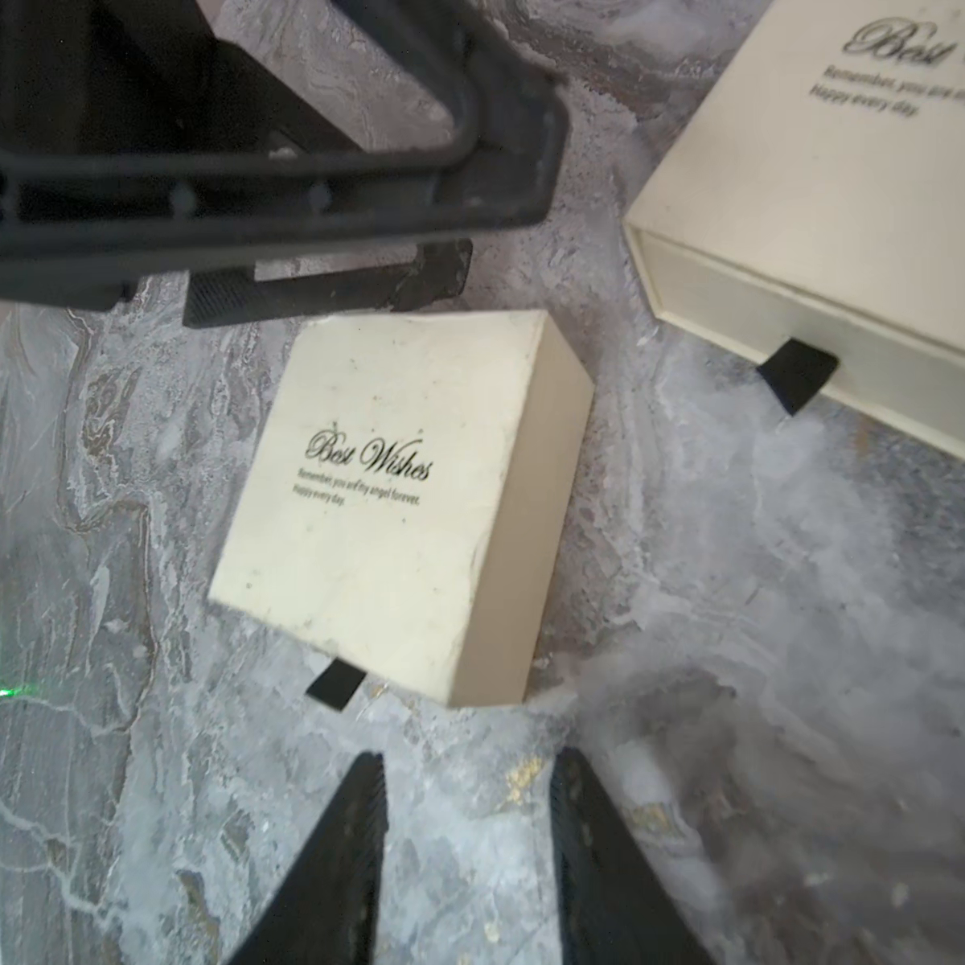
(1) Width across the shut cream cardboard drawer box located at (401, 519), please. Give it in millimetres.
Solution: 84 mm
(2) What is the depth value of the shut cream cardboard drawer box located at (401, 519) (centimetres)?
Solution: 11.9 cm
